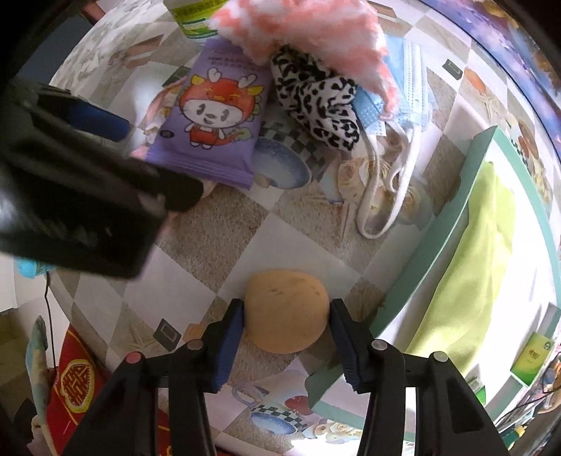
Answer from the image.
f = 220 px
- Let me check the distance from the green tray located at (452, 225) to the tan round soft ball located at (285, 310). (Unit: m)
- Best guess: 0.103 metres.
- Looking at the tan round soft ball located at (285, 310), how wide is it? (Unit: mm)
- My estimate is 46 millimetres.
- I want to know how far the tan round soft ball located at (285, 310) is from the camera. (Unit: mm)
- 108 millimetres or so.
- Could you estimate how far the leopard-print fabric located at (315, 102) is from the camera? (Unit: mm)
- 76 millimetres or so.
